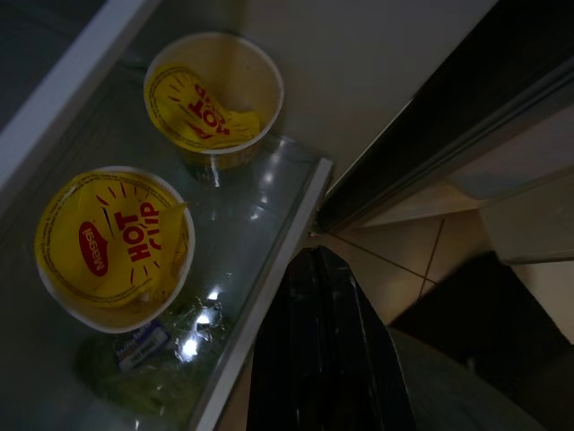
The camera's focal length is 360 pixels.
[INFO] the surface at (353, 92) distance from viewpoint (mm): 262
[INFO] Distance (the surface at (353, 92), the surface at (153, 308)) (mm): 198
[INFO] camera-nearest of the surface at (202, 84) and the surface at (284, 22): surface at (284, 22)
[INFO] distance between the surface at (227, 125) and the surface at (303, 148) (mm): 97
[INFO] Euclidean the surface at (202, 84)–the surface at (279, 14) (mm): 77
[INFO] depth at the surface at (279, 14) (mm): 219
